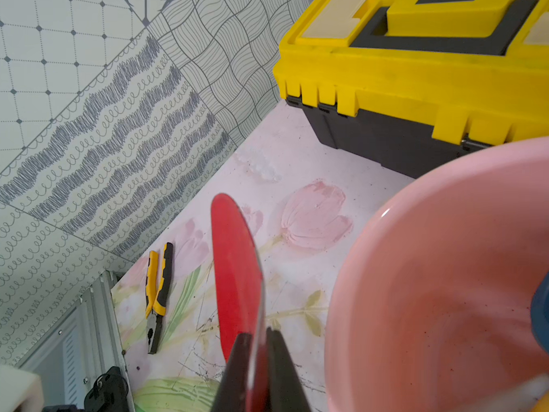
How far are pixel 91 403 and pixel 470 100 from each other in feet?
1.94

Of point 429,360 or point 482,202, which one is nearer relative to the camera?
point 482,202

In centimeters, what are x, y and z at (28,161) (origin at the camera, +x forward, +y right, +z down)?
(40.8, -39.8, -6.7)

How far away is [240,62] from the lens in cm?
55.1

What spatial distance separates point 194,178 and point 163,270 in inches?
8.34

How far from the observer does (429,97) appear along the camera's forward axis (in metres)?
0.23

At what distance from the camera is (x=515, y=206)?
18.0 cm

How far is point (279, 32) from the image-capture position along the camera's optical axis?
0.57 m

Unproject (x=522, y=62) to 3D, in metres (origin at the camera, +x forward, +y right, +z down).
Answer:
(0.183, 0.159, -0.087)

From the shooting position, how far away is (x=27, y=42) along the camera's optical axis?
0.34 m

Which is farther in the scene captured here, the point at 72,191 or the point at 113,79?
the point at 72,191

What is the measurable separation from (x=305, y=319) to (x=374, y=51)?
0.941 ft

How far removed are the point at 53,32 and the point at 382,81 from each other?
0.45 m

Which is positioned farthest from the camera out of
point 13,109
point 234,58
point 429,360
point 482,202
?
point 234,58

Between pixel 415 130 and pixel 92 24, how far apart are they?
1.523 ft

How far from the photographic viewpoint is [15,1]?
32.1 cm

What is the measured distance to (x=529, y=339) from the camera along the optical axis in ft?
0.83

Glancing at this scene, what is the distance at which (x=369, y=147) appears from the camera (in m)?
0.37

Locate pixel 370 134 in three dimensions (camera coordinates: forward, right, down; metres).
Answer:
(0.341, 0.117, -0.084)

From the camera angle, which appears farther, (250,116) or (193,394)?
(250,116)

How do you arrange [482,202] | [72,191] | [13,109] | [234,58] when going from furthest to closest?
[234,58] → [72,191] → [13,109] → [482,202]

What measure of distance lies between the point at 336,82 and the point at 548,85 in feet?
0.53

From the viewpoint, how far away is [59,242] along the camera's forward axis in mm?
497
